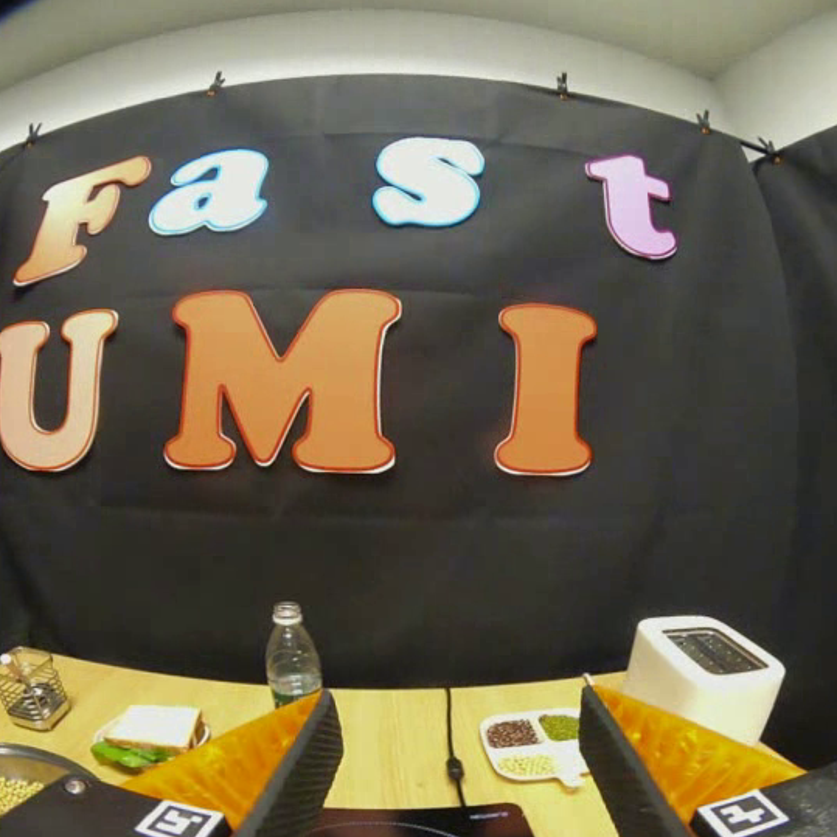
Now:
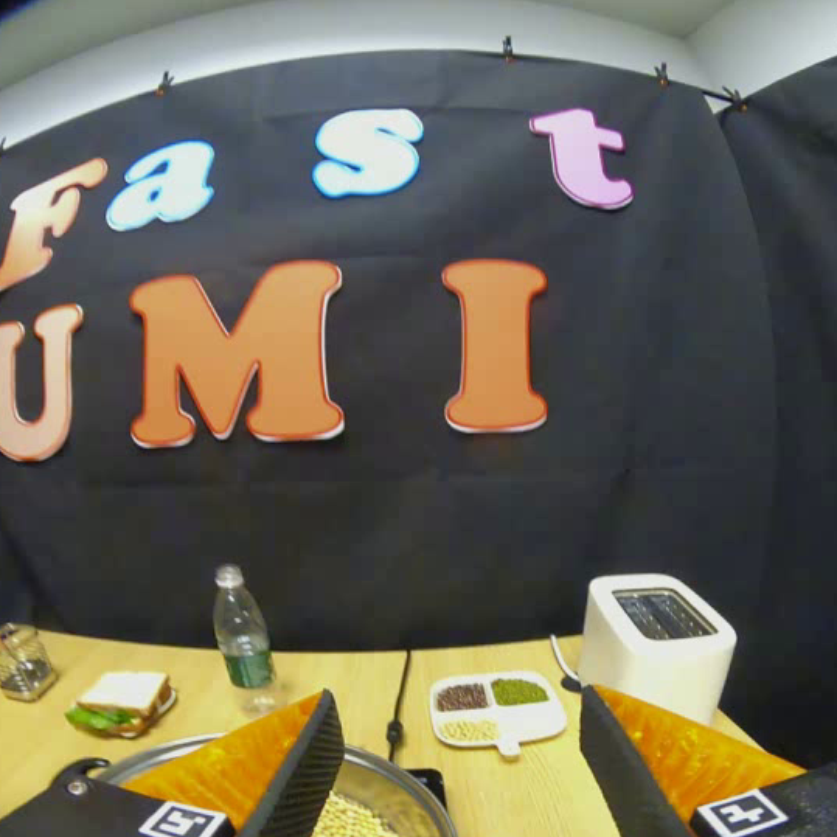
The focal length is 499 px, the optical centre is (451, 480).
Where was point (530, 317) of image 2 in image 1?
[580, 364]
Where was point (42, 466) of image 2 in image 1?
[58, 478]
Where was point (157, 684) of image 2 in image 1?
[191, 720]
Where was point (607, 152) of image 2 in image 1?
[655, 202]
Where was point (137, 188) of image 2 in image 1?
[184, 193]
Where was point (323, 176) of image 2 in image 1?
[384, 202]
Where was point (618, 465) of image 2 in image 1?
[653, 509]
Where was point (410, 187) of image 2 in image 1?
[469, 222]
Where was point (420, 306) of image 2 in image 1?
[473, 345]
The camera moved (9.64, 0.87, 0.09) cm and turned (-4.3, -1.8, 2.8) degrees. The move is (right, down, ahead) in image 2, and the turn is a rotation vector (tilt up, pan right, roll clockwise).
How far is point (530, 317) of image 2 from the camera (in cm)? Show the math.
Match in image 1: (580, 364)
Lens distortion: too large to triangulate
Estimated depth ≈ 74.1 cm
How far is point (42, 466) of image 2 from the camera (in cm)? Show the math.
Match in image 1: (58, 478)
Lens distortion: too large to triangulate
Estimated depth ≈ 68.0 cm
